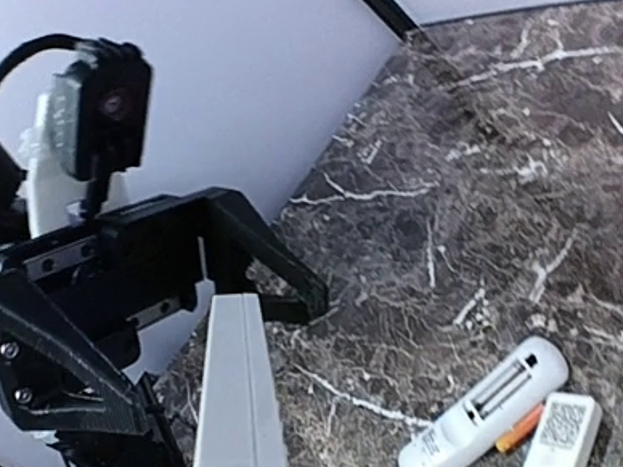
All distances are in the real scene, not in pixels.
Measure the straight-line distance from pixel (8, 305) to pixel (113, 219). Tell me briefly.
Answer:
Estimated: 2.9 inches.
Does pixel (113, 219) sit beyond the 20 inches mark from the camera? Write 1 for yes and 0 for no.
Answer:
0
Looking at this photo, would you say pixel (302, 8) is nearer to the camera than pixel (8, 305)? Write 1 for yes and 0 for no.
Answer:
0
Does pixel (87, 276) or pixel (484, 241) sit farther from the camera? Tell me briefly.
Answer:
I'd go with pixel (484, 241).
Pixel (410, 85) — depth? Tell me briefly.
Answer:
29.6 inches or so.
What is the depth value of pixel (212, 209)? Tell me briefly.
Answer:
It's about 10.1 inches away.
